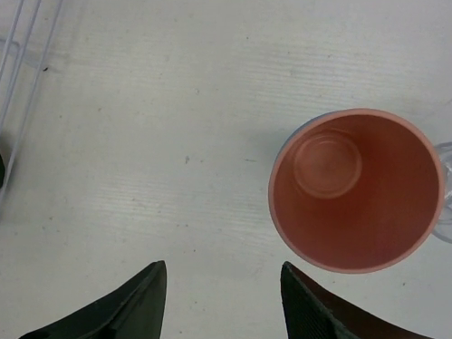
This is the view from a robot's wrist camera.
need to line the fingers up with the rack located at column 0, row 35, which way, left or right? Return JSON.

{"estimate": "left"}

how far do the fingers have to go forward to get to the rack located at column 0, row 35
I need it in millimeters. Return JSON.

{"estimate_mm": 276}

